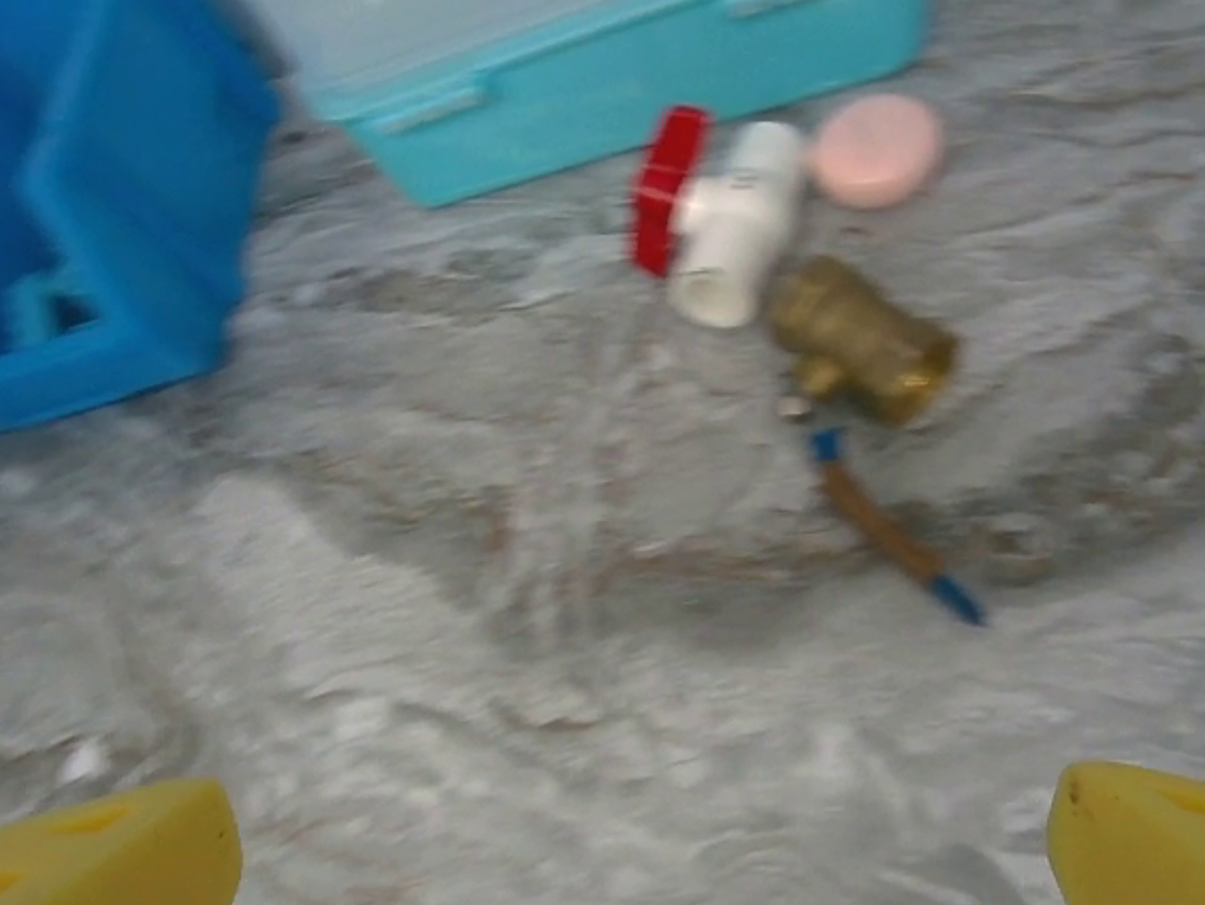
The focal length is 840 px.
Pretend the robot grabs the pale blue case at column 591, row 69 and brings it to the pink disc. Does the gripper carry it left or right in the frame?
right
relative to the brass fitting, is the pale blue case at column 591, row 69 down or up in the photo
up
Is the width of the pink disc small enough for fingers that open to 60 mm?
yes
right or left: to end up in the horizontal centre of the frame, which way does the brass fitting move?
left
